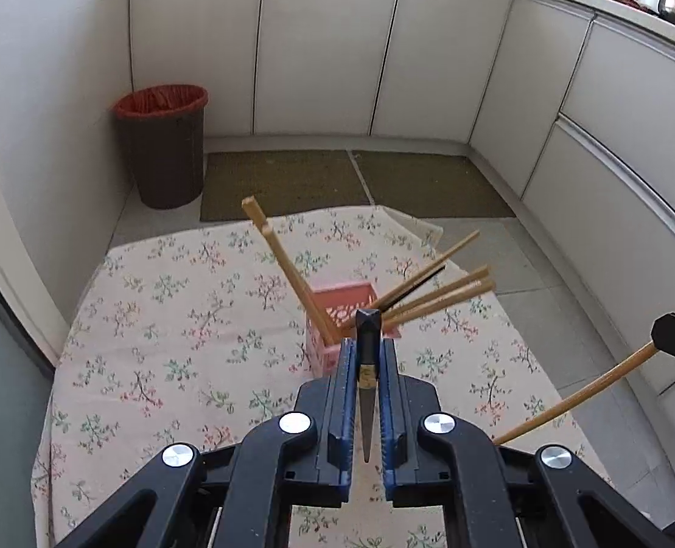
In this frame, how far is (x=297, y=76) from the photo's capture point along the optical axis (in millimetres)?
1053

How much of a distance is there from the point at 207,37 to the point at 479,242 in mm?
1020

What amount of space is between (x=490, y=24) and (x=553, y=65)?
0.306m

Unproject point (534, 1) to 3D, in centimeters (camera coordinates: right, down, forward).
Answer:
(59.6, -85.4, 82.1)

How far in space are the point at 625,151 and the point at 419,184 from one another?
698 millimetres

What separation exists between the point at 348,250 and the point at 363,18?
823 mm

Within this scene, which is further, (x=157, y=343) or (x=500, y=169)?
(x=500, y=169)

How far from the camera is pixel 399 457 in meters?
0.073

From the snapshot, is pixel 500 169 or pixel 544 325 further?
pixel 500 169

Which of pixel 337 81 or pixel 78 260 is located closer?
pixel 78 260

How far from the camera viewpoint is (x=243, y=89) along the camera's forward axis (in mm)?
1051

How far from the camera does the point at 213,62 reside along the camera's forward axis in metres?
0.959

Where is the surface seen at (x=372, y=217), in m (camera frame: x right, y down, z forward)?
(0.056, -0.093, 0.609)

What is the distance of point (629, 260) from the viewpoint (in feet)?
2.259

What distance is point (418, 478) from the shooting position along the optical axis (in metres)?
0.067

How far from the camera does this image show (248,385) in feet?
1.309

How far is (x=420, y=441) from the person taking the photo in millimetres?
76

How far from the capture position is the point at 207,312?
458 millimetres

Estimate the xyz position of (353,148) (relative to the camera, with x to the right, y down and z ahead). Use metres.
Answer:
(0.053, -0.456, 1.316)

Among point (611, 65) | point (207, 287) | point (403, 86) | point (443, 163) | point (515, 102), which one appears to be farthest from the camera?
point (443, 163)

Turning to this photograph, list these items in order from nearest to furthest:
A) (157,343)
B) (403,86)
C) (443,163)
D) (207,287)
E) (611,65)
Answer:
(157,343) → (207,287) → (611,65) → (403,86) → (443,163)

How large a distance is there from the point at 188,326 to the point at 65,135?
52.9 centimetres

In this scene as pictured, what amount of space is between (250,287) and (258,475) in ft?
1.444
